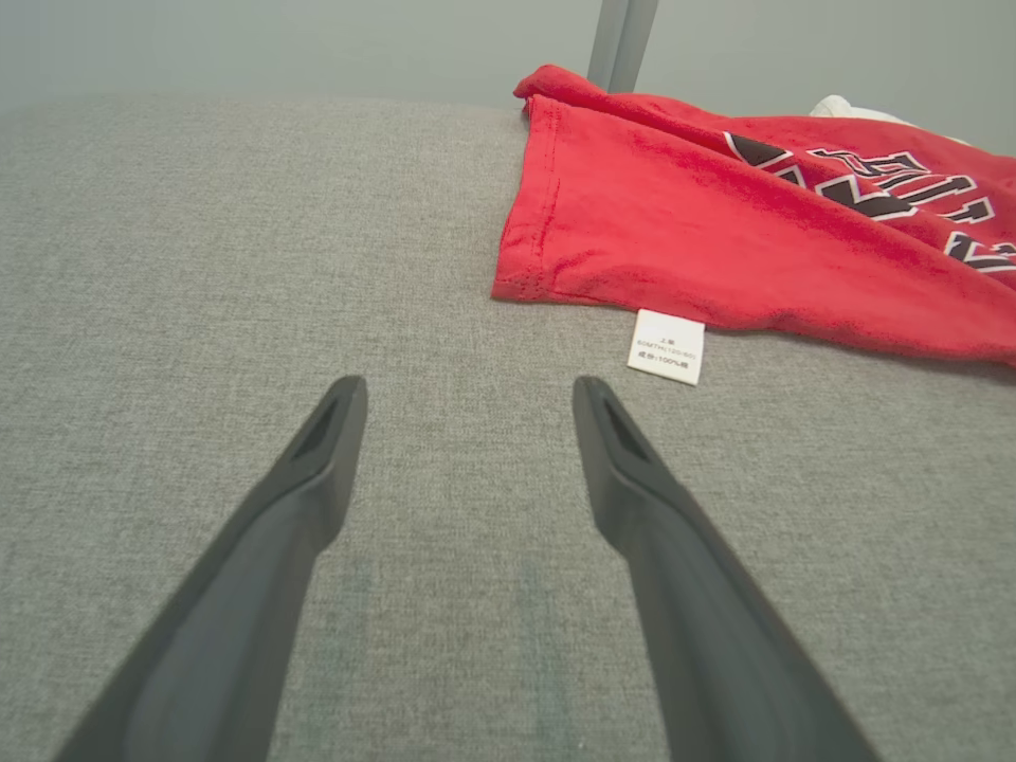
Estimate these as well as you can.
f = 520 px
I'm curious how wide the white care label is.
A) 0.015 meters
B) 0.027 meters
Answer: B) 0.027 meters
